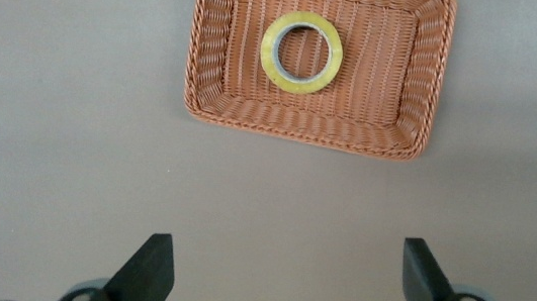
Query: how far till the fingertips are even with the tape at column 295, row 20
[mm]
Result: 393 millimetres
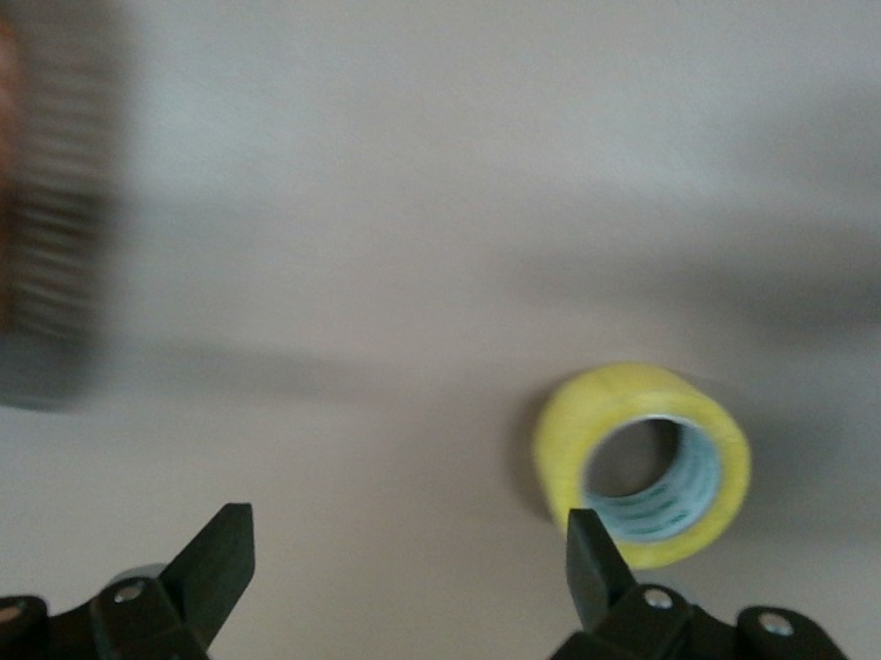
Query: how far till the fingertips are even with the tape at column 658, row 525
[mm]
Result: 143 millimetres
